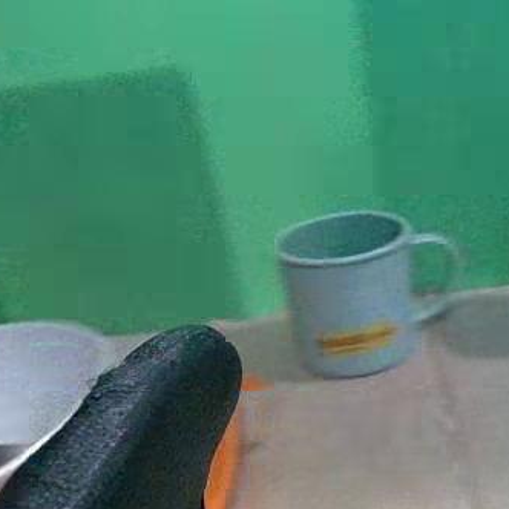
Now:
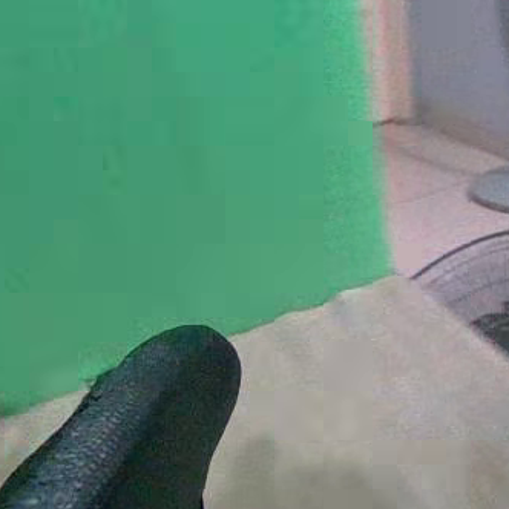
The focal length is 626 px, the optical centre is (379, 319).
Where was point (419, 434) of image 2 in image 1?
out of view
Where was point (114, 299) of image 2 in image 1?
out of view
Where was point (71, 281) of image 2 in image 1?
[502, 224]
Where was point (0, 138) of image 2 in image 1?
[496, 133]
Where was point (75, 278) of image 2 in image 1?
[505, 223]
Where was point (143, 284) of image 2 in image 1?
out of view
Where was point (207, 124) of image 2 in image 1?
out of view
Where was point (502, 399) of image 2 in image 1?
out of view
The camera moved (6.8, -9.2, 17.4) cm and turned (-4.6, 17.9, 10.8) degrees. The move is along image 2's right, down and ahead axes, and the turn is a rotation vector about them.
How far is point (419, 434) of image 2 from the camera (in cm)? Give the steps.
In image 1: out of view, so can't triangulate
Depth ≈ 24.5 cm
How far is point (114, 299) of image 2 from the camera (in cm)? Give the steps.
In image 1: out of view, so can't triangulate
Depth ≈ 29.2 cm
